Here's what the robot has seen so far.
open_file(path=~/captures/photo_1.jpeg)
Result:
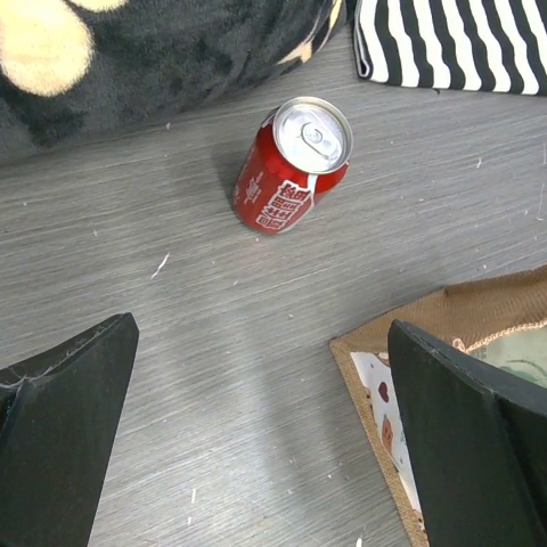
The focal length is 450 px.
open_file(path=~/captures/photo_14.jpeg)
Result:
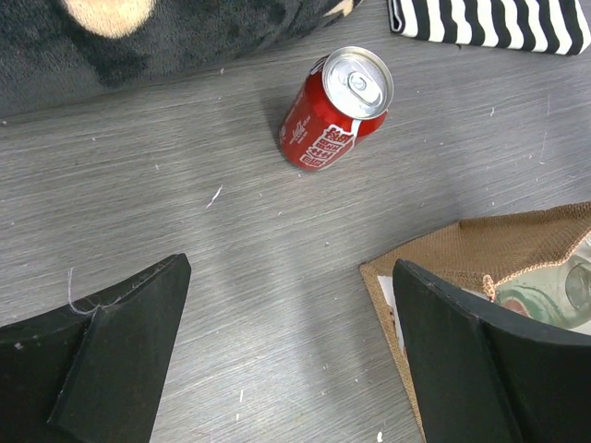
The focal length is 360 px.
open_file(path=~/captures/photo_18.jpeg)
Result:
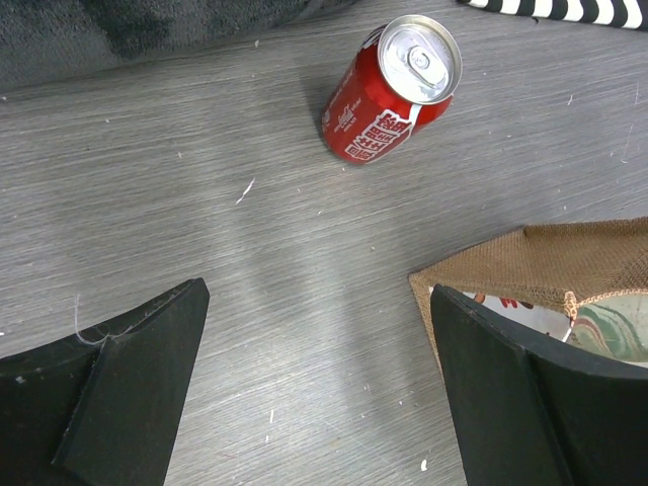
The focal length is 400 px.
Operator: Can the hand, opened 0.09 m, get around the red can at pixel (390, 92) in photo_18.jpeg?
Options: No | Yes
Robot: Yes
